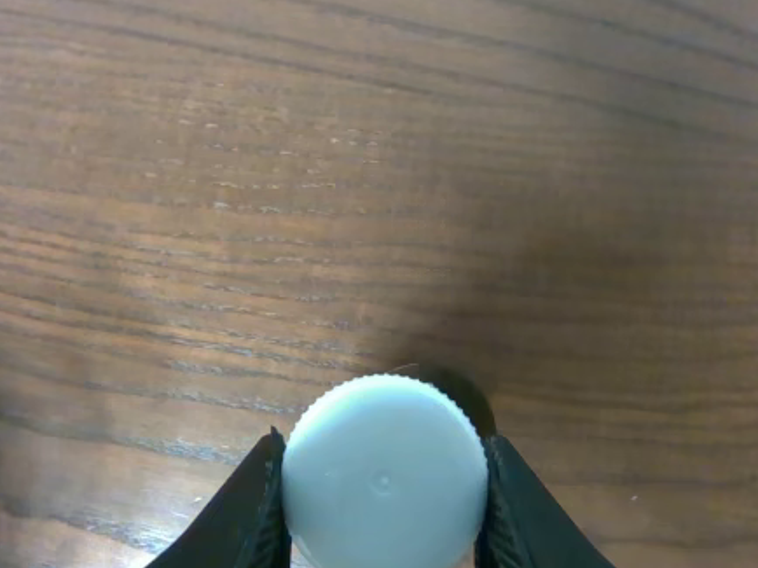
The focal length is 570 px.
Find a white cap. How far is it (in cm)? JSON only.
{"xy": [385, 467], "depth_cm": 7.4}
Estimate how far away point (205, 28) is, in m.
0.223
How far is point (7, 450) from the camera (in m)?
0.187
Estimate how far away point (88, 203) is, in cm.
20.6
